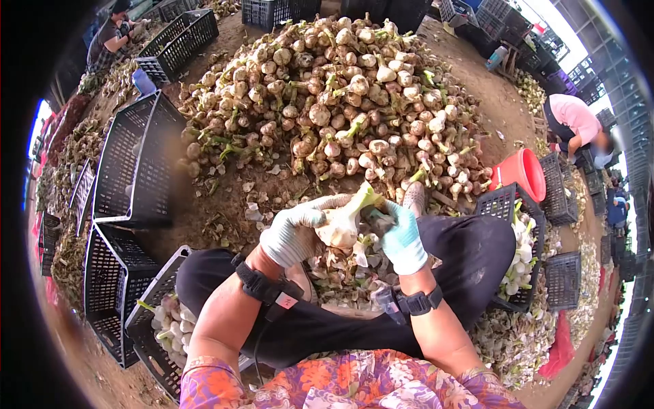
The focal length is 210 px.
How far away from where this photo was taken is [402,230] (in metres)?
0.28

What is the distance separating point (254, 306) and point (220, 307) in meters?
0.05

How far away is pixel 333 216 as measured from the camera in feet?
0.83

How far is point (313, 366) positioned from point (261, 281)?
14.6 centimetres

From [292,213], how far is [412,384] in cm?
25.4

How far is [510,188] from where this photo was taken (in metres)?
0.62

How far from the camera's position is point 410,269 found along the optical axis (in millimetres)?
276

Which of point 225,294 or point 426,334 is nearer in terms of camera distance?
point 225,294

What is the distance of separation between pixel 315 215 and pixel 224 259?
15.6cm

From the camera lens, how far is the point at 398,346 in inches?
13.56

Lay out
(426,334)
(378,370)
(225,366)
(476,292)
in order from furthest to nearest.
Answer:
(476,292)
(426,334)
(378,370)
(225,366)

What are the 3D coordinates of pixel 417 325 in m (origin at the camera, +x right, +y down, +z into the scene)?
(0.110, 0.178, 0.277)

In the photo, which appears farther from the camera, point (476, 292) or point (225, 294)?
point (476, 292)

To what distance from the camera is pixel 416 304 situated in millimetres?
268

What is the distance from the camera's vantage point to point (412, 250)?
272mm

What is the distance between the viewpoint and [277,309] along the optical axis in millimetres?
278

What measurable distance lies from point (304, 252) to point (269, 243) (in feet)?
0.17

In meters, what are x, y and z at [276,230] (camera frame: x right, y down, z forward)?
(-0.088, 0.024, 0.254)

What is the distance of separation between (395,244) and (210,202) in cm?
60.5

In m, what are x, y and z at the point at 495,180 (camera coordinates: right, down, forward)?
(0.689, -0.138, 0.782)

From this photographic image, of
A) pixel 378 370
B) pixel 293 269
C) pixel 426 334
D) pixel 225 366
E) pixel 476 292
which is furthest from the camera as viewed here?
pixel 293 269

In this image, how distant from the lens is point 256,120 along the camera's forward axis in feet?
1.88
